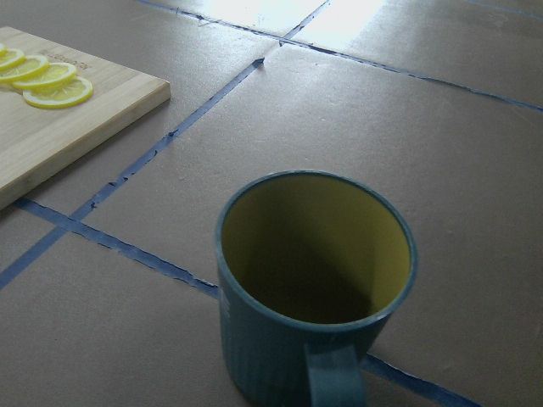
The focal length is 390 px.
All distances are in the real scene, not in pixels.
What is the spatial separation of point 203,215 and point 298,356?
16.7 centimetres

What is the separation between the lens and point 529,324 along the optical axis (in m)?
0.25

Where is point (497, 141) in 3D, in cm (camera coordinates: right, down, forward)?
(23.3, -6.6, 40.6)

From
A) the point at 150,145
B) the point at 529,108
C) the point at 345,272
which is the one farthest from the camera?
the point at 529,108

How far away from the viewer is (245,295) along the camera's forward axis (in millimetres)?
141

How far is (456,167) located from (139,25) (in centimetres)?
44.2

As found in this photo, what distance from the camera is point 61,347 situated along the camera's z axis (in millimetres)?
217

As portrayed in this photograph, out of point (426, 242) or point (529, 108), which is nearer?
point (426, 242)

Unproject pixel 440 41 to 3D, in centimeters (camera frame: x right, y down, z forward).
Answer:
(25.5, -24.8, 59.3)

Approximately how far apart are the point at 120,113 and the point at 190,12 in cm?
30.6

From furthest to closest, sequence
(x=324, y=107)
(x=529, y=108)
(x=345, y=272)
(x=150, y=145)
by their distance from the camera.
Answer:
(x=529, y=108), (x=324, y=107), (x=150, y=145), (x=345, y=272)

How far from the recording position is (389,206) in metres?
0.18

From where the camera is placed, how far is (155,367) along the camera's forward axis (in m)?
0.21

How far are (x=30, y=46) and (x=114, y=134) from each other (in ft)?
0.61

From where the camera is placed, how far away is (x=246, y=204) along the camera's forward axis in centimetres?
18.1

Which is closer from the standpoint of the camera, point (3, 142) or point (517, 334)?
point (517, 334)

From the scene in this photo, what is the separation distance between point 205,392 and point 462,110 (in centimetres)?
40.3

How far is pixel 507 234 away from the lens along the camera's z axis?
309 mm

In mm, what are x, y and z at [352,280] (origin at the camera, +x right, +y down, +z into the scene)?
(43, 40, 211)

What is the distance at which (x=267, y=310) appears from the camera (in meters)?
0.14

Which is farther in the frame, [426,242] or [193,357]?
[426,242]

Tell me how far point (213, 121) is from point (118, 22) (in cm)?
26.9

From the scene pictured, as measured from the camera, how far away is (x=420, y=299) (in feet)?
0.85
